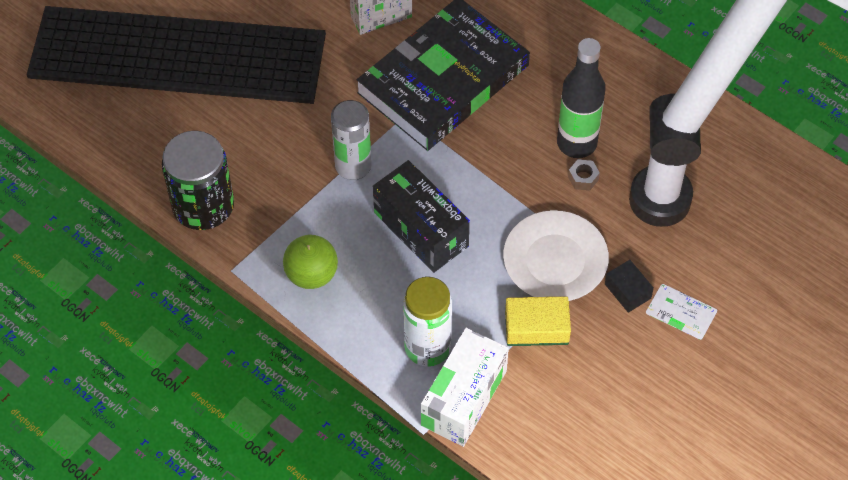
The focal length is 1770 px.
Estimate how far from the lens the keyboard at [177, 54] is. Use centimeters.
266
Tell me the distance from the camera to the surface at [313, 12]. Use centimeters.
272
Estimate how far from the lens the jar at [197, 180] is. Use centimeters.
242
If I'm looking through this camera, how far away is the plate at [556, 255]? Use centimeters.
250
How far would I have to move to get from the plate at [556, 255] to the surface at [491, 240] in a straight line? Use centimeters.
10
What is the distance between the camera and the surface at [411, 53]? Use centimeters.
264
The surface at [344, 135] is how far from the keyboard at [177, 54]? Use centimeters.
35
